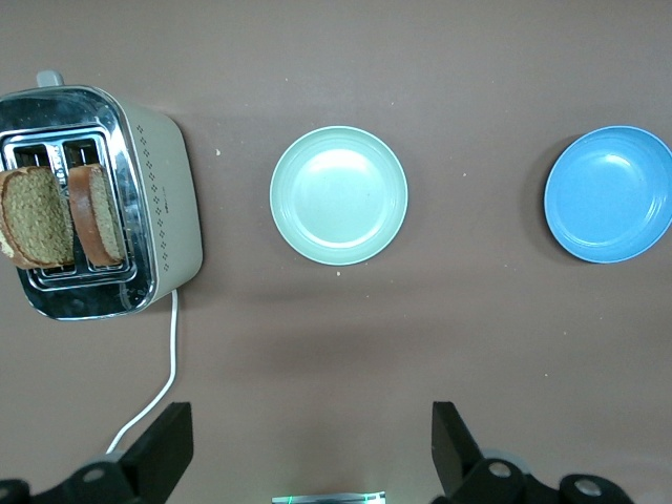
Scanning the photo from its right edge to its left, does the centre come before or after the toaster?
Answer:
Before.
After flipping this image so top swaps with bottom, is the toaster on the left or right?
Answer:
Left.
